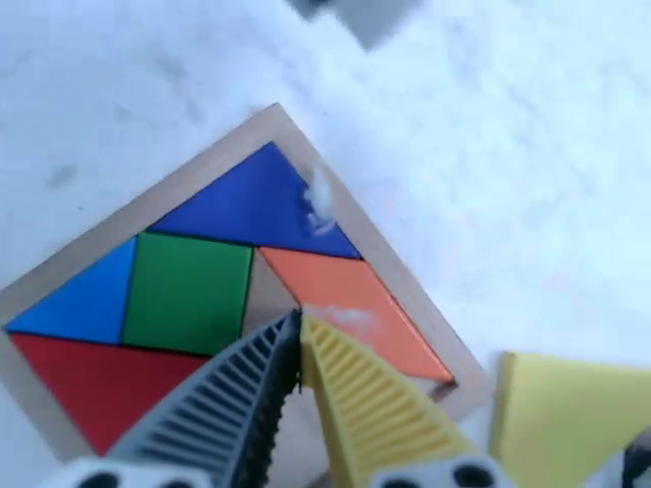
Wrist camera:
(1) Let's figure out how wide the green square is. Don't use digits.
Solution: Four centimetres.
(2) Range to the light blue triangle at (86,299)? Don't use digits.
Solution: Fifteen centimetres.
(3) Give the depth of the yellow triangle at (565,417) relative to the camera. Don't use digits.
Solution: Sixteen centimetres.
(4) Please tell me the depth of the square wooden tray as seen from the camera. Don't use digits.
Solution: Fifteen centimetres.
